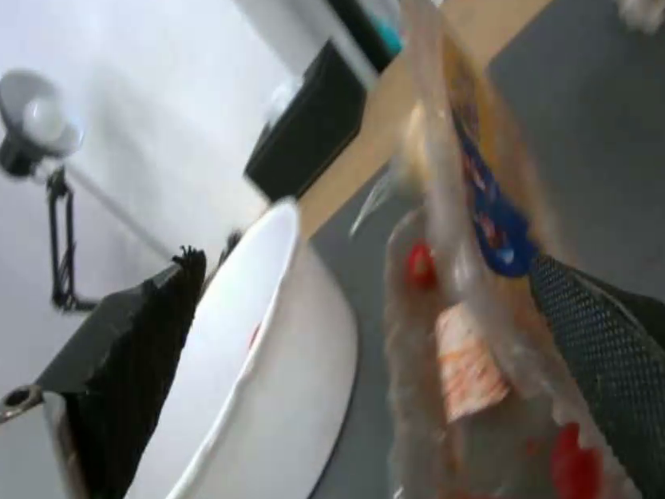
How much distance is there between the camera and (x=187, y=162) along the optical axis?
0.854m

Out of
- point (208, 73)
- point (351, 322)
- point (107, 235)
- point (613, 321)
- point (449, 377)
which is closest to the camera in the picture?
point (613, 321)

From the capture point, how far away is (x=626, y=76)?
0.241m

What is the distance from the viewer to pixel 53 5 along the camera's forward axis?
0.720 metres

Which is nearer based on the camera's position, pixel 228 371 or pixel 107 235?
pixel 228 371

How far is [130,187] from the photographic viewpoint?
0.912 meters

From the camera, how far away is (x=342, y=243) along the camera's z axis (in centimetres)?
45.7

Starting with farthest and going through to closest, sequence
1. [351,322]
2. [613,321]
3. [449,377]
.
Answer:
[351,322] > [449,377] > [613,321]

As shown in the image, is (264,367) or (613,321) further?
(264,367)

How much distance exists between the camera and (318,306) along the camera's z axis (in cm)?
30.0

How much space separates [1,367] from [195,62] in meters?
0.852

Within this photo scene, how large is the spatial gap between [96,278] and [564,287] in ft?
3.736

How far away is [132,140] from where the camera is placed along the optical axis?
84.7 centimetres

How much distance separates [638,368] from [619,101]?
21.2cm

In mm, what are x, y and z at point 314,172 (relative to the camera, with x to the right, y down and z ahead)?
(-33, -101, 692)

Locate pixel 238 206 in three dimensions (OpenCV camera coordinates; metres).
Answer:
(-0.215, -0.073, 0.892)

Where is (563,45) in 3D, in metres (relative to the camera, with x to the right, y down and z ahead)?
(0.181, -0.120, 0.302)

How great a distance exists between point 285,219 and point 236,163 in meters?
0.522

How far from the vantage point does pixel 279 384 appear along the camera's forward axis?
10.02 inches

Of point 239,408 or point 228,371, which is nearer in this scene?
point 239,408

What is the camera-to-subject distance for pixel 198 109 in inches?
30.99

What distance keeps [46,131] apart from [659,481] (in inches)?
33.66

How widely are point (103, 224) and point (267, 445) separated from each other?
879 mm
